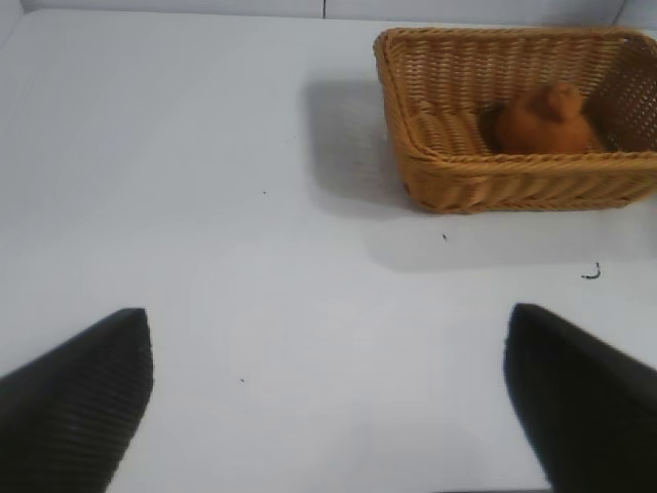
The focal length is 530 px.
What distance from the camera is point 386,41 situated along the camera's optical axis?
0.496 m

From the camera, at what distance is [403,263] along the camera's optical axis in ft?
1.463

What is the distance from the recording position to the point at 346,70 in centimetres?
61.5

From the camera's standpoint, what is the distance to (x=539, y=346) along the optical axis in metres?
0.108

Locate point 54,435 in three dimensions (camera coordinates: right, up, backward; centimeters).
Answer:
(-4.4, -3.2, -8.4)

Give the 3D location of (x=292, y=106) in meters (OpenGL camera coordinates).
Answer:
(-0.046, 0.136, -0.569)

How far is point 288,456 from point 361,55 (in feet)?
1.517

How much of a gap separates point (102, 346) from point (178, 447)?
27.9 cm

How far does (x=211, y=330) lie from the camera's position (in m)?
0.397

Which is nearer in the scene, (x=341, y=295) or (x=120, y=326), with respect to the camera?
(x=120, y=326)

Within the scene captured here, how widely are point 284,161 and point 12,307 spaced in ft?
0.842

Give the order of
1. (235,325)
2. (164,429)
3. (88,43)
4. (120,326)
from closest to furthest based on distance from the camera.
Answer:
1. (120,326)
2. (164,429)
3. (235,325)
4. (88,43)

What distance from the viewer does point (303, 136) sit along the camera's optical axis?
1.776 feet

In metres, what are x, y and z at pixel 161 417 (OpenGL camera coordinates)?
(-0.116, -0.124, -0.357)

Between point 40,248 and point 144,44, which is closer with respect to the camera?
point 40,248

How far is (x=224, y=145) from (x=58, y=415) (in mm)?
457

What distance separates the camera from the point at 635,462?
0.078m

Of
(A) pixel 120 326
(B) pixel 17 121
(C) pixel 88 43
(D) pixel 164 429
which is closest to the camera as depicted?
(A) pixel 120 326

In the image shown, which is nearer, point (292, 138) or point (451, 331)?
point (451, 331)

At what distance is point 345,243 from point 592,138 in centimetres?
29.4

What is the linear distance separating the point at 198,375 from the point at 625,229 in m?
0.391

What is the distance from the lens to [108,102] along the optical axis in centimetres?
55.3

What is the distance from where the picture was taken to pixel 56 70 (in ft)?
1.910
